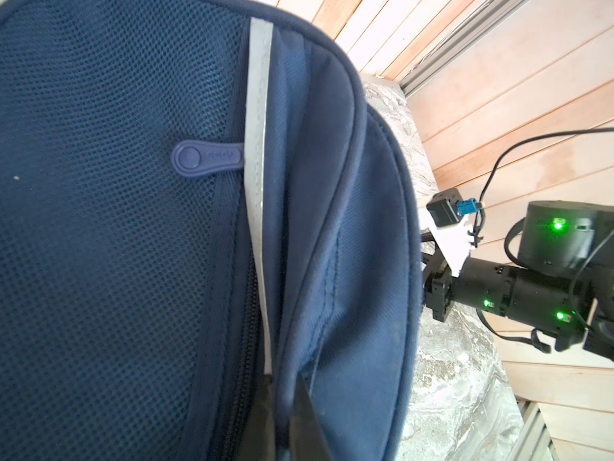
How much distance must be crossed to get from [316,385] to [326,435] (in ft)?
0.043

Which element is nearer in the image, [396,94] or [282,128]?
[282,128]

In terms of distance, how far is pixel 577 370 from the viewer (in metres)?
0.562

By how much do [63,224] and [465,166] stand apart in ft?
2.388

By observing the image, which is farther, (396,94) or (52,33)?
(396,94)

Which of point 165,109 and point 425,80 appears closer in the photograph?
point 165,109

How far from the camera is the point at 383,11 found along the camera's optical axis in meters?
0.465

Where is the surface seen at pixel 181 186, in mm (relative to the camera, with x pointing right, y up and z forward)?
(-51, 17, 101)

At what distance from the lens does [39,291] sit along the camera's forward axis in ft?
0.258

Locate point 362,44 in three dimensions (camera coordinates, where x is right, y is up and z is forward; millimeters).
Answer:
(103, 330, 516)

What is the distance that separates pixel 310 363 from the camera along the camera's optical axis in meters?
0.090

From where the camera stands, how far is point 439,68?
634mm

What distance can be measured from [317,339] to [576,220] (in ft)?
0.957

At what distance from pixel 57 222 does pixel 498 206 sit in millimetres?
727

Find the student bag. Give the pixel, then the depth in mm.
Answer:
(75,238), 85 mm

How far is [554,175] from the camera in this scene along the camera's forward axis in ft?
1.789

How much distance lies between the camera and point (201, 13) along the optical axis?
0.363ft

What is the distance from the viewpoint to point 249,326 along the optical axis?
108 mm
